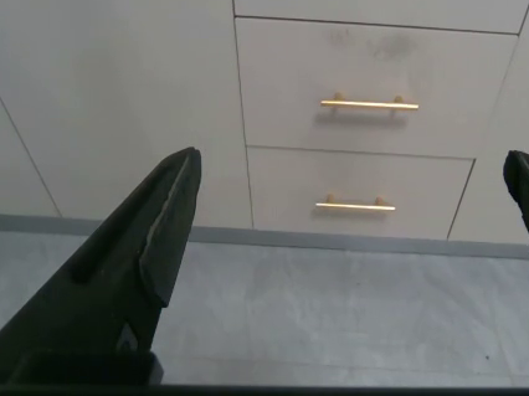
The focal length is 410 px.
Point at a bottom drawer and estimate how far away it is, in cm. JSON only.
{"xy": [358, 179], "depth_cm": 76.3}
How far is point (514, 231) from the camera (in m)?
0.864
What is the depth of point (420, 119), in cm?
67.5
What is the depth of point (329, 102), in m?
0.648
